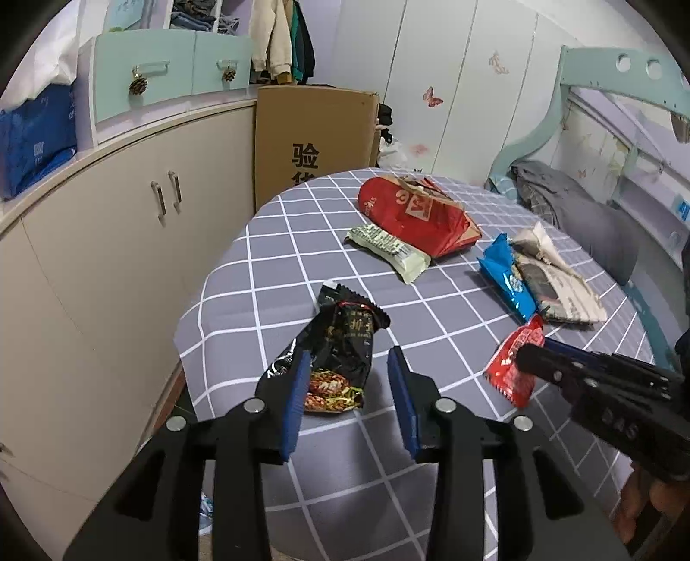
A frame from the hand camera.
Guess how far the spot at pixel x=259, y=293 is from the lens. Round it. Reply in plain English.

The spot at pixel x=259, y=293 is at a depth of 0.17 m.

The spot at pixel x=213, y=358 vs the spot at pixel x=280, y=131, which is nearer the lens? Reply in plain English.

Of the spot at pixel x=213, y=358 and the spot at pixel x=280, y=131, the one in front from the camera's view is the spot at pixel x=213, y=358.

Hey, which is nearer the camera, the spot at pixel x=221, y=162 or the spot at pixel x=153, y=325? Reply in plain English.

In the comparison between the spot at pixel x=221, y=162 and the spot at pixel x=153, y=325, the closer to the camera is the spot at pixel x=153, y=325.

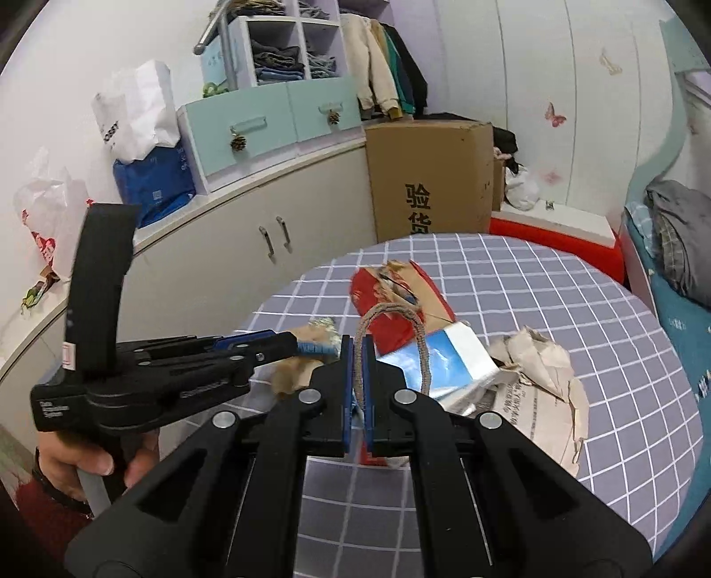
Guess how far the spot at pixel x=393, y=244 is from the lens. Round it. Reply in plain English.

The spot at pixel x=393, y=244 is at a depth of 0.43 m.

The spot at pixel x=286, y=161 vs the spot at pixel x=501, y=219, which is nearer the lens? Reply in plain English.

Of the spot at pixel x=286, y=161 and the spot at pixel x=501, y=219, the one in front from the camera's view is the spot at pixel x=286, y=161.

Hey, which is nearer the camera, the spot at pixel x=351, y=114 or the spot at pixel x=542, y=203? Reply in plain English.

In the comparison between the spot at pixel x=351, y=114 and the spot at pixel x=542, y=203, the closer to the camera is the spot at pixel x=351, y=114.

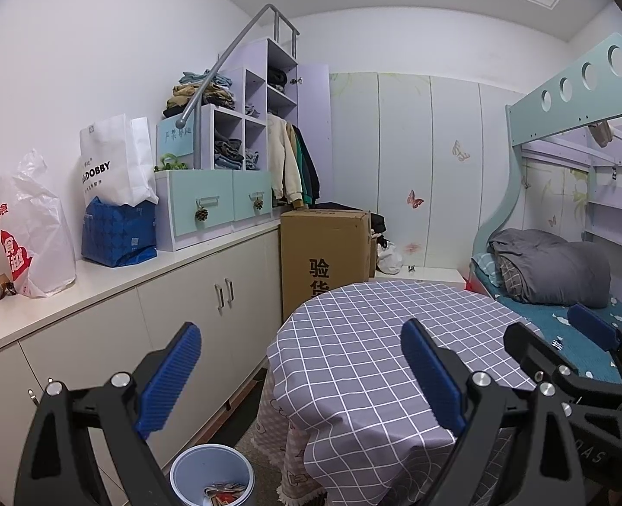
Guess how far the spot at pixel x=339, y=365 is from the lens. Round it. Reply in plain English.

The spot at pixel x=339, y=365 is at a depth of 0.41 m.

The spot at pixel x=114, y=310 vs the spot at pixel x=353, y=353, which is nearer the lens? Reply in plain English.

Of the spot at pixel x=114, y=310 and the spot at pixel x=353, y=353, the one in front from the camera's view is the spot at pixel x=353, y=353.

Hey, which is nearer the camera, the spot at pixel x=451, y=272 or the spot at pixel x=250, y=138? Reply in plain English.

In the comparison between the spot at pixel x=451, y=272 and the spot at pixel x=250, y=138, the closer to the camera is the spot at pixel x=250, y=138.

